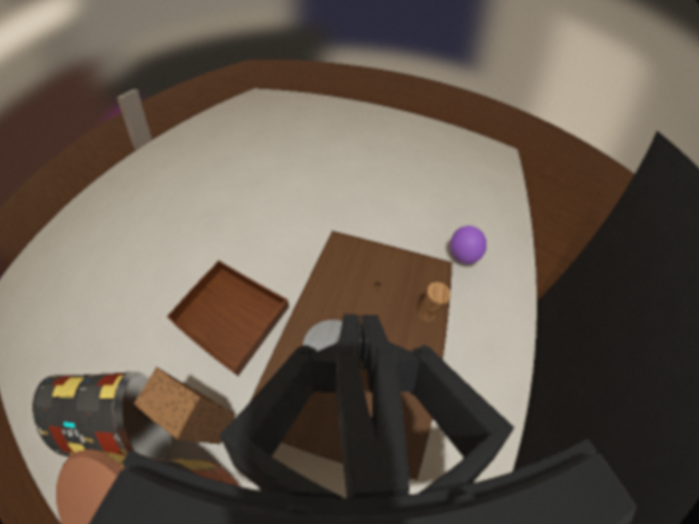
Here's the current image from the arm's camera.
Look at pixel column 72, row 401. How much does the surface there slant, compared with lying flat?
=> approx. 7°
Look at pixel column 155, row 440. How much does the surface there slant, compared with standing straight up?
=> approx. 0°
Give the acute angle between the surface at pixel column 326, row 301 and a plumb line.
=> approx. 90°
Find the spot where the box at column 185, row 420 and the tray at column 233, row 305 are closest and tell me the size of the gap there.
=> approx. 2.9 cm
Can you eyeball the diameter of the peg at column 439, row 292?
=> approx. 2.0 cm
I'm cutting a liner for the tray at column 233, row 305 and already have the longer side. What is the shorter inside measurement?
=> approx. 7.7 cm
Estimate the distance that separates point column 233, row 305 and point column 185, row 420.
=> approx. 13.5 cm
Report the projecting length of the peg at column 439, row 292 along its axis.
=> approx. 3.1 cm
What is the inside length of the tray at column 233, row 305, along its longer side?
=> approx. 8.6 cm
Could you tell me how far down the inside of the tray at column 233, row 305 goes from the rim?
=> approx. 1.3 cm
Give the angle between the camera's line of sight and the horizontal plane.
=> approx. 51°
